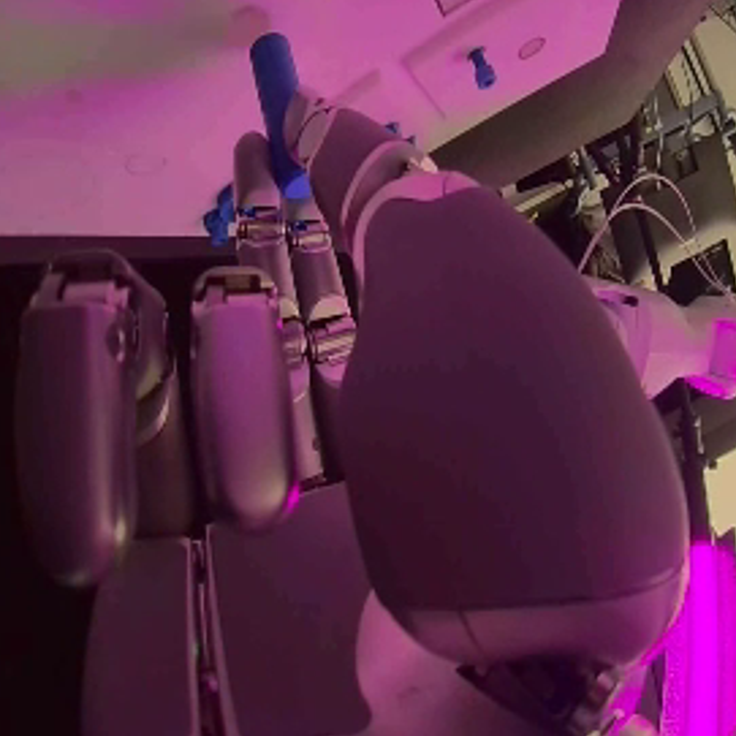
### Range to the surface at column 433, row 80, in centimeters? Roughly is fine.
20

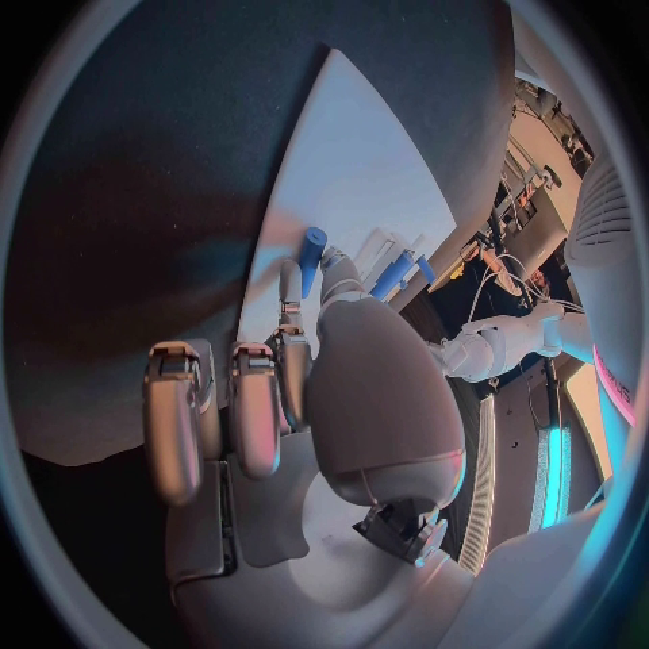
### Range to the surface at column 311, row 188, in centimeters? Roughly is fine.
9

